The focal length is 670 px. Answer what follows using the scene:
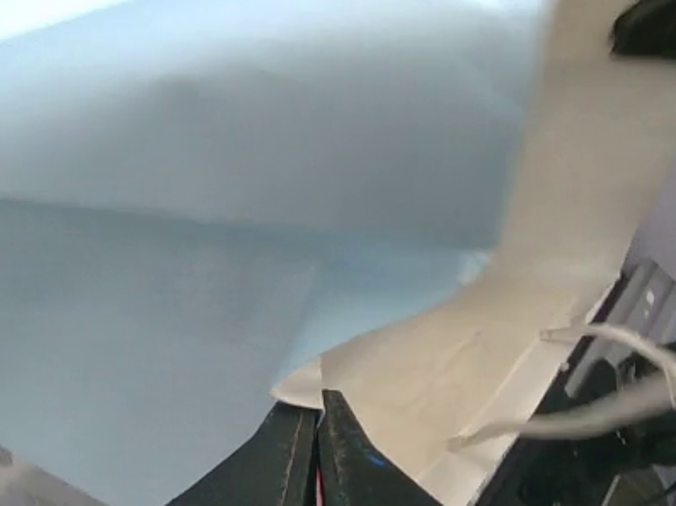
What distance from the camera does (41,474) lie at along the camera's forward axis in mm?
411

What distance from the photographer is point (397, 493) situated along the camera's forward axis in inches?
3.28

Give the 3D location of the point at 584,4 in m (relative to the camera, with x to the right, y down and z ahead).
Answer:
(0.068, -0.068, 0.192)

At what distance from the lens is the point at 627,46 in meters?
0.190

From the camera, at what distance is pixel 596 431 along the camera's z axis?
22.34 inches

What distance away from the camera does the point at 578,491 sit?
0.569 m

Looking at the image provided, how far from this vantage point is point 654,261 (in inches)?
31.96

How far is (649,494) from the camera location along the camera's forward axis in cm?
61.0

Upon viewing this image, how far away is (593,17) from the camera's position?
0.638 feet

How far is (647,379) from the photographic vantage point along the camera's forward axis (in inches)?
20.47
